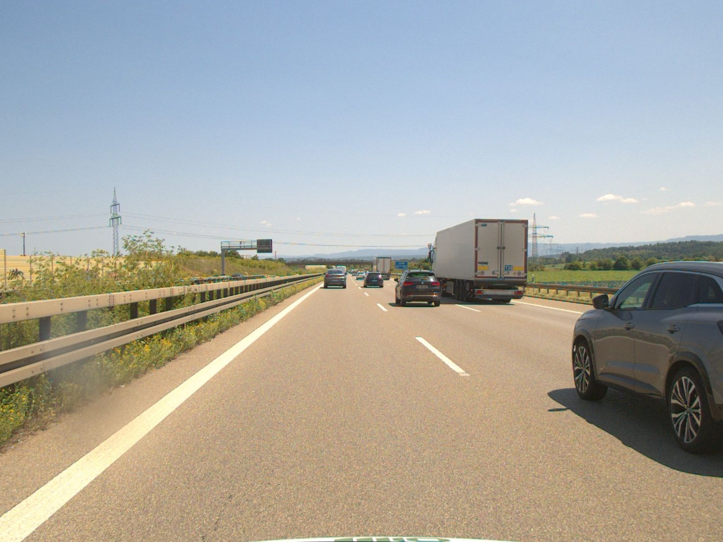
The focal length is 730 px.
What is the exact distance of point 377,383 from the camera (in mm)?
10077

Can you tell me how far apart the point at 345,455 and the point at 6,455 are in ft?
9.35

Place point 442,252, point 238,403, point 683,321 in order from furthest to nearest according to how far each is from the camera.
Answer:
point 442,252
point 238,403
point 683,321

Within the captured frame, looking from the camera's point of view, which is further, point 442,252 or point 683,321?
point 442,252

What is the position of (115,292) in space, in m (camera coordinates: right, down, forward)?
(-4.43, 0.37, 13.08)

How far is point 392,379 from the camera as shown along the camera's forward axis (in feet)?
34.3

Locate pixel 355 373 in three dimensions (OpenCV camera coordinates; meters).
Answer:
(-0.09, 1.48, 11.08)

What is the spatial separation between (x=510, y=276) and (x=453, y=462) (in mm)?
29422

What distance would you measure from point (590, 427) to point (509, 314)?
19.7 meters

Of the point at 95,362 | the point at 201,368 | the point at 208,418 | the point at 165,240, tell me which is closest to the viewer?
the point at 208,418

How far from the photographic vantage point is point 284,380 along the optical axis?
34.0ft

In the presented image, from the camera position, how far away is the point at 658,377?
7109 mm

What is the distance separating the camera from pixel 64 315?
8.87 m

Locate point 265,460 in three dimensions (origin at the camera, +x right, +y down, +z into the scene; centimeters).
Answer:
(-77, 146, 592)

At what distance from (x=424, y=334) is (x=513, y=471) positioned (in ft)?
40.3

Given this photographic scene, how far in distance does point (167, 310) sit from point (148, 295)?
2789 millimetres

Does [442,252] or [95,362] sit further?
[442,252]

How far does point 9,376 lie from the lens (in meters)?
6.80

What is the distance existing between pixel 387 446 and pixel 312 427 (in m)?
1.08

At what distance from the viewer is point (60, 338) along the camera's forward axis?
32.3 ft

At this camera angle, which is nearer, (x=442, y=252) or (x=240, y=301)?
(x=240, y=301)

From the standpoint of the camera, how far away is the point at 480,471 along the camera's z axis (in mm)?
5671

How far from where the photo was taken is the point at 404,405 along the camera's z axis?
8470mm
